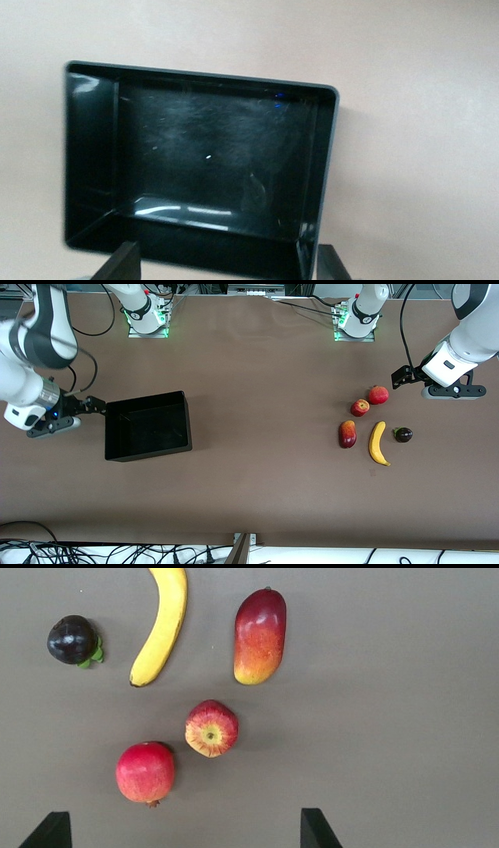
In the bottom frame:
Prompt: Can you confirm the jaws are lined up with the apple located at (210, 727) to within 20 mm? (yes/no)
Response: no

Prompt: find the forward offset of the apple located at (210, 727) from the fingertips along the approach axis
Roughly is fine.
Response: About 317 mm.

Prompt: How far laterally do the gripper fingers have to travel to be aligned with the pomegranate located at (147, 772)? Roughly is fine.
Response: Looks like 74 mm left.

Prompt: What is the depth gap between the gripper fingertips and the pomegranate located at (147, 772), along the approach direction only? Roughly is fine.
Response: The pomegranate located at (147, 772): 321 mm.

